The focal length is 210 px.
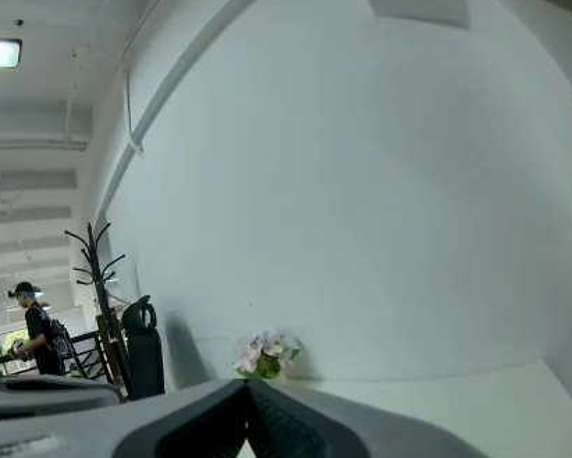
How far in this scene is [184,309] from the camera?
35.35 inches

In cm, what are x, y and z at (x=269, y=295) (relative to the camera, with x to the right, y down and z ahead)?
(-4.9, 20.9, 63.8)

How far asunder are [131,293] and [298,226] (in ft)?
4.942

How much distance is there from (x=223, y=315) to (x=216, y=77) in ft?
3.284

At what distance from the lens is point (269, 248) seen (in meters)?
0.645

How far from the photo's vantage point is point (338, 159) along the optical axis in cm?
54.4

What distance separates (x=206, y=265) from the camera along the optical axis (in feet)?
2.633

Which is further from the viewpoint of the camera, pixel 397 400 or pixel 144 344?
pixel 144 344

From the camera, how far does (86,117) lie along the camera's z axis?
6.313ft

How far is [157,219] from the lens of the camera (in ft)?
3.406

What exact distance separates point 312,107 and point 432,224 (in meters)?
0.427

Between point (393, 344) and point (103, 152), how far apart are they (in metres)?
2.510

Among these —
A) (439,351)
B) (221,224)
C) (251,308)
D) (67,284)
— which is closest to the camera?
(439,351)

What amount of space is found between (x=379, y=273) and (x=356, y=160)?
27.3cm

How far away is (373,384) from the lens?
0.431 metres

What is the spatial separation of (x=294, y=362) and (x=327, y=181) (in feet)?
1.762

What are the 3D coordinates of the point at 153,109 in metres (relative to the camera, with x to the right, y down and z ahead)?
(-0.730, -0.740, 1.045)

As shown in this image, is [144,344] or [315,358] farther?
[144,344]

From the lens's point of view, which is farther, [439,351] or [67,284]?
[67,284]

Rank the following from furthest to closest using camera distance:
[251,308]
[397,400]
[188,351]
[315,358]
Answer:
[188,351]
[251,308]
[315,358]
[397,400]

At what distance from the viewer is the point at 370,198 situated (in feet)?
1.642

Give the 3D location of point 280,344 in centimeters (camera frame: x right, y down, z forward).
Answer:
(-0.7, 30.4, 50.6)

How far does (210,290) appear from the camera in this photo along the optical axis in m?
0.790
